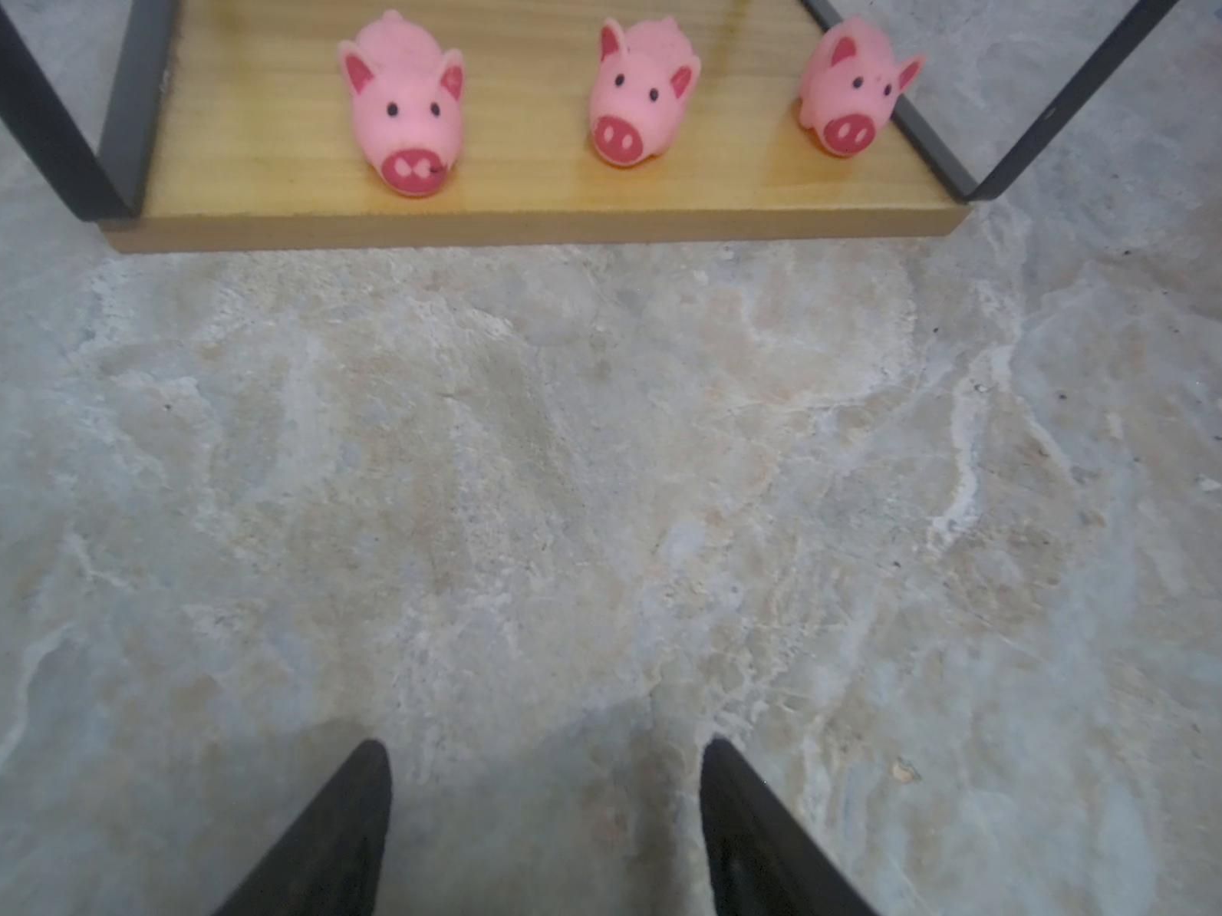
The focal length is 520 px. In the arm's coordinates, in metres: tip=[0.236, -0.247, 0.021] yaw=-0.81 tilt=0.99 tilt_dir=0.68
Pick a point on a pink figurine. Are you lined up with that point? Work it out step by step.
Pink figurine: pixel (406, 81)
Spot straight below the gripper: (535, 770)
Gap right in the picture ≈ -0.038 m
Gap up in the picture ≈ 0.148 m
Picture right, in the arm's axes = (cos(yaw), sin(yaw)) = (cos(-0.81), sin(-0.81)) = (0.689, -0.724)
Picture up, in the arm's axes = (-sin(yaw), cos(yaw)) = (0.724, 0.689)
Move = gap right × picture right + gap up × picture up = -0.038 × (0.689, -0.724) + 0.148 × (0.724, 0.689) = (0.081, 0.129) m
New position = tip + move = (0.236, -0.247) + (0.081, 0.129) = (0.317, -0.118) m
Distance to move = √(0.081² + 0.129²) = 0.152 m
Lined up (within 0.02 m)? 0.152 ≥ 0.02, so no
